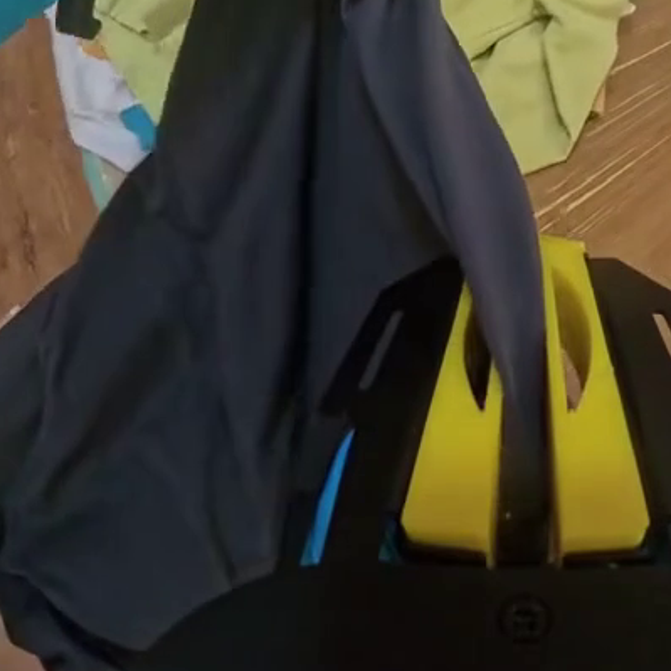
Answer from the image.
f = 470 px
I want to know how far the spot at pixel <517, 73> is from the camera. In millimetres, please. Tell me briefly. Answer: I'd say 402 mm.
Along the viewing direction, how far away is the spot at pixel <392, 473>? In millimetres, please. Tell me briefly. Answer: I'd say 72 mm.
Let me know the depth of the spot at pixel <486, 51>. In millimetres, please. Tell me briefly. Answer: It's roughly 424 mm from the lens.
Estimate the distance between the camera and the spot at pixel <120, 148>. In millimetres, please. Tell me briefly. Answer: Somewhere near 444 mm.
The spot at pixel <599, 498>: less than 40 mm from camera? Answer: no
